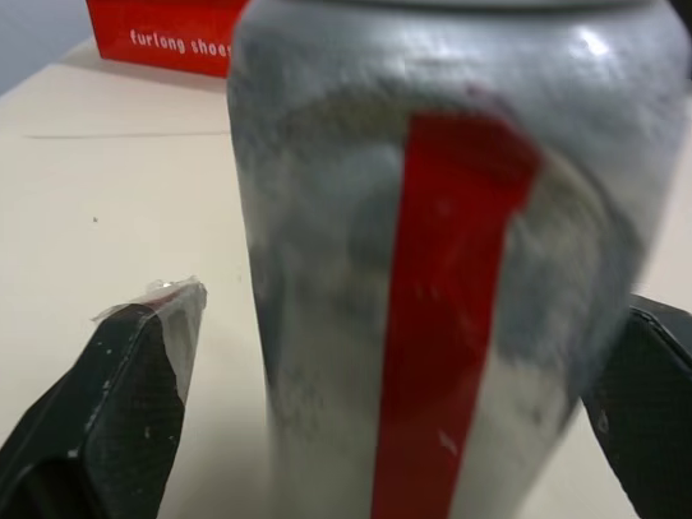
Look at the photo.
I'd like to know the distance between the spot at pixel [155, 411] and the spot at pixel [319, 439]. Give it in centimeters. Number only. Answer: 2.5
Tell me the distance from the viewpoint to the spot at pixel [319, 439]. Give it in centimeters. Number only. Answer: 6.6
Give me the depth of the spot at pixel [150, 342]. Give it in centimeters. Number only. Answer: 7.1
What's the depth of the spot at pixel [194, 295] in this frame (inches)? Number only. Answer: 3.6
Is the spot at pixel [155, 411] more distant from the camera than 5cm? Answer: yes
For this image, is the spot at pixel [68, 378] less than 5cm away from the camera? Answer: no
